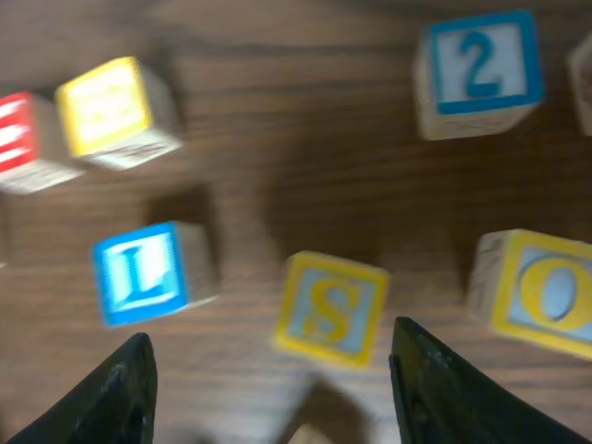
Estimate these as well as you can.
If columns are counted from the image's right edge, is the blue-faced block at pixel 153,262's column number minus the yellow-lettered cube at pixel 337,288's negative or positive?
positive
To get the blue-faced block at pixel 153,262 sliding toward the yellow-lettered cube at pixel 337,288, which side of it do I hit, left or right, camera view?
left
